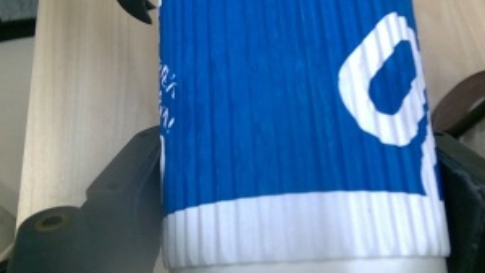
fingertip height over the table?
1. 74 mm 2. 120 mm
1. 74 mm
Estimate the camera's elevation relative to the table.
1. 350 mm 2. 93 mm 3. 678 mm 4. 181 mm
4. 181 mm
